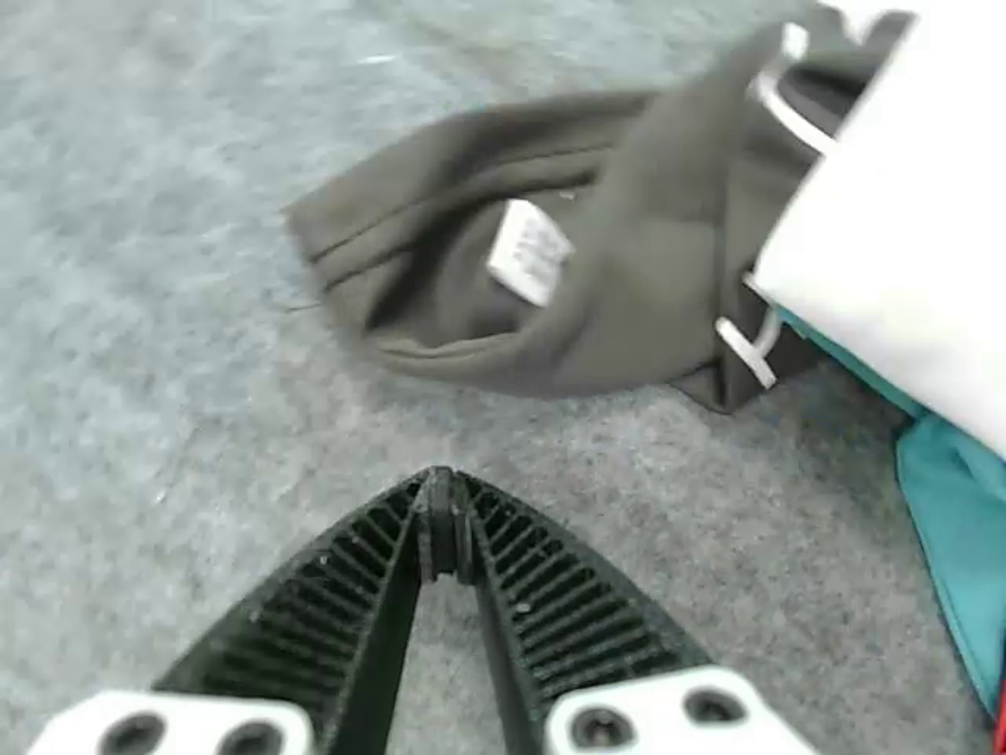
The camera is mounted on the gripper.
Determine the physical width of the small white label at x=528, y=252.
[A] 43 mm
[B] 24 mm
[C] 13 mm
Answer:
C
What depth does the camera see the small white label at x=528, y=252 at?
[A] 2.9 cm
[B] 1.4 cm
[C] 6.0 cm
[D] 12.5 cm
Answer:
D
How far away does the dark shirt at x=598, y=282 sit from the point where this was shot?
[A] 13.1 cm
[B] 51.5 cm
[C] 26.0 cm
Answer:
A
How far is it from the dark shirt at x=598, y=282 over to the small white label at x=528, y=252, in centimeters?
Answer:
1.5 cm
